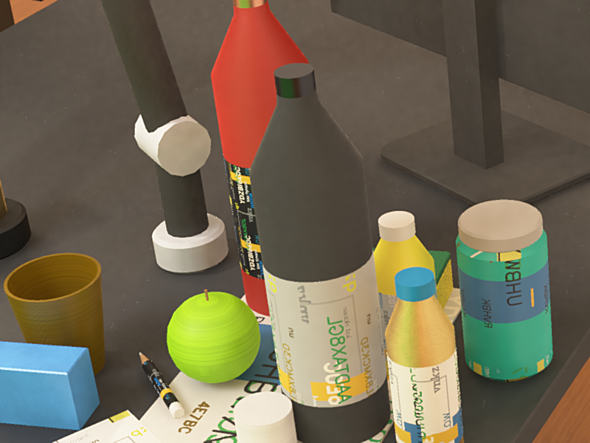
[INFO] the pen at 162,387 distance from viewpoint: 1.32 m
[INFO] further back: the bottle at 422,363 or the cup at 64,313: the cup
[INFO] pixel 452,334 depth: 1.15 m
